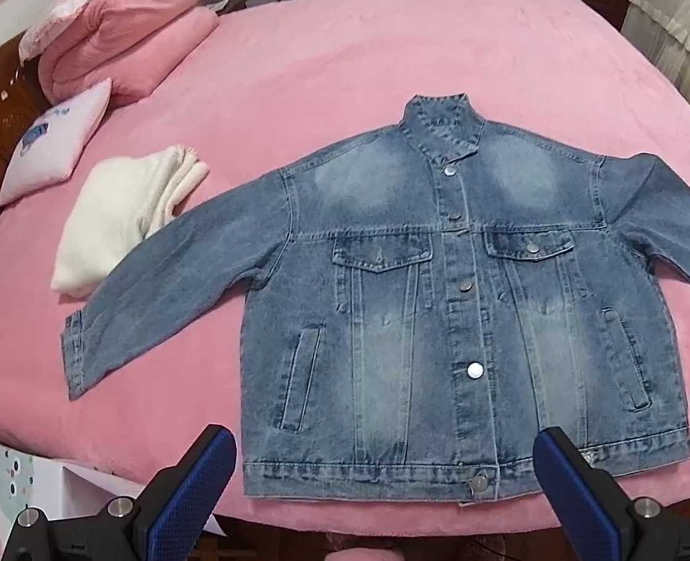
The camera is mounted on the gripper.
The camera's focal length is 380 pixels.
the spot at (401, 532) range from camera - 45.2 cm.
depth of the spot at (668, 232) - 50.2 cm.
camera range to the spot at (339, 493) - 47.8 cm.
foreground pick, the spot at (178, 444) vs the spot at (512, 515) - The spot at (512, 515).
